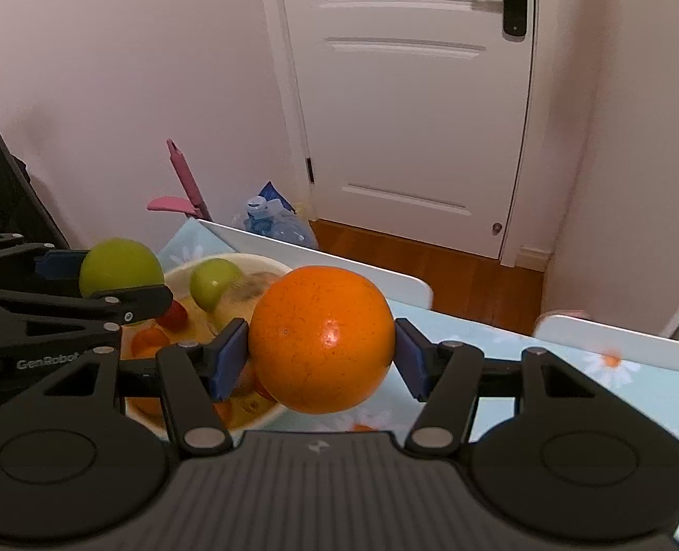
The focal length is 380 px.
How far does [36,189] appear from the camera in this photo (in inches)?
22.88

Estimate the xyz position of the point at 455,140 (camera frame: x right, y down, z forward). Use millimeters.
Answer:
(366, -412, 1118)

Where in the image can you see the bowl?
[270, 265]

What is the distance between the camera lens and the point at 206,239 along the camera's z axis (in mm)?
412

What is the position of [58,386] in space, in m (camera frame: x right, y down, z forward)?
(-0.060, 0.026, 0.066)

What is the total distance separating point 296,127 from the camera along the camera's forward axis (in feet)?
4.348

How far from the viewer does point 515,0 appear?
717 millimetres

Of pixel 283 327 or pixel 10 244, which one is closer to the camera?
pixel 283 327

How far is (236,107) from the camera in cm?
107.1

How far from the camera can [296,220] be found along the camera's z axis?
3.463 ft

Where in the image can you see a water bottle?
(276, 221)

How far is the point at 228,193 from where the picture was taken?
1.172 meters

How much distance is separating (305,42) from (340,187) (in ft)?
1.866

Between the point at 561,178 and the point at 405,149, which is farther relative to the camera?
the point at 405,149

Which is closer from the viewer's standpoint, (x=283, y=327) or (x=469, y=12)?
(x=283, y=327)

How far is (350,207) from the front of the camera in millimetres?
1516

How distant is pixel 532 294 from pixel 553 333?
3.604 ft

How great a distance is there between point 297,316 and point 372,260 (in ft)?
4.502

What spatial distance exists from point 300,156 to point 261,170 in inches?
7.86
